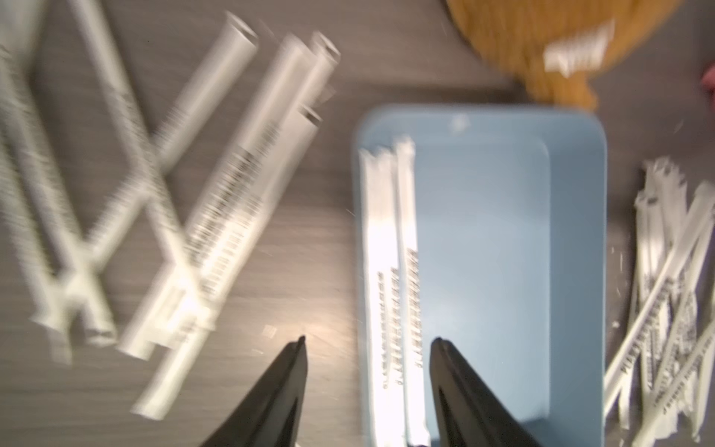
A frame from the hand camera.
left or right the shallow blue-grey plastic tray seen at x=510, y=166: right
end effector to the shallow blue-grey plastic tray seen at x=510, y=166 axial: 14.0 centimeters
